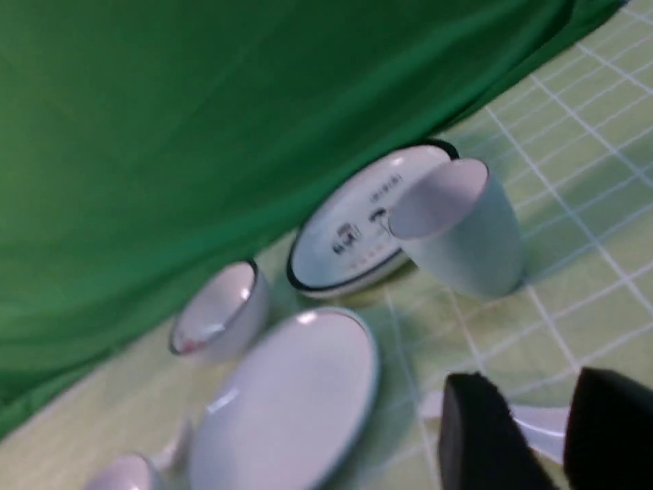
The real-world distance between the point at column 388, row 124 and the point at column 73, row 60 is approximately 330 mm.
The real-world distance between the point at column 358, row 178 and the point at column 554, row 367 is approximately 340 mm.
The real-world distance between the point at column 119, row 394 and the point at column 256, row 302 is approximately 285 mm.
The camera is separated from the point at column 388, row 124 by 655 mm.
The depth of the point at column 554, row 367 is 347 mm.
